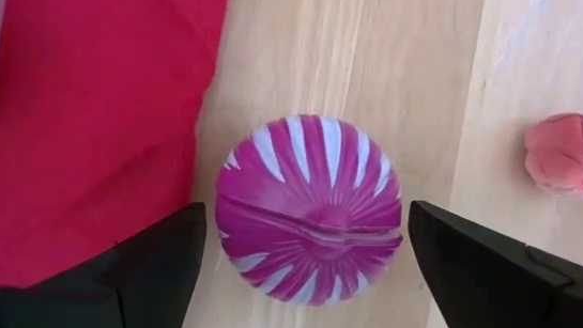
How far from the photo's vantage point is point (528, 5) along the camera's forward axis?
14.2 cm

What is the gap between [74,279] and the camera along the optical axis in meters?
0.06

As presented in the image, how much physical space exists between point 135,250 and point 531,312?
0.08m

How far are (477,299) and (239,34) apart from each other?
0.11m

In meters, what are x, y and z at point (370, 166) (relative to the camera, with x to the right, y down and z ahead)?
(0.022, 0.001, 0.099)

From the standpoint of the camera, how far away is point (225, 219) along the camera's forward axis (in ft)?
0.32

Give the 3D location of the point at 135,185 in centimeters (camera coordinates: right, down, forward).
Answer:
(-5.0, 0.7, 10.9)

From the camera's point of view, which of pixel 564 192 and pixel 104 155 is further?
pixel 564 192

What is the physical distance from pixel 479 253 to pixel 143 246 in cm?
7.2

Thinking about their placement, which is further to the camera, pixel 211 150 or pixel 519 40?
pixel 519 40

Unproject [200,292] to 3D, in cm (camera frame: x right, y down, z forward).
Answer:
(-3.2, 4.5, 12.1)

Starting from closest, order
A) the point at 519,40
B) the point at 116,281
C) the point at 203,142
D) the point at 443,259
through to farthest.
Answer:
the point at 116,281 → the point at 443,259 → the point at 203,142 → the point at 519,40

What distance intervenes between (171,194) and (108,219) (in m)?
0.02

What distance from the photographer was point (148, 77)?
0.358 ft

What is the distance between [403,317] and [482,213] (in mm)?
52

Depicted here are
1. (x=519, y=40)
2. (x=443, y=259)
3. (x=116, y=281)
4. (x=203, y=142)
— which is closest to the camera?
(x=116, y=281)

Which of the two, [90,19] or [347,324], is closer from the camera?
[90,19]

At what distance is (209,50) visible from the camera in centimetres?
11.3

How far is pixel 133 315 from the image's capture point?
0.204 feet

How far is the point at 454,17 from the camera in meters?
0.14

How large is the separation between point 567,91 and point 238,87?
134 mm

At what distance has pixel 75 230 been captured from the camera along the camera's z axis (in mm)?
106

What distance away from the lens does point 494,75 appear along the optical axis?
0.14 metres
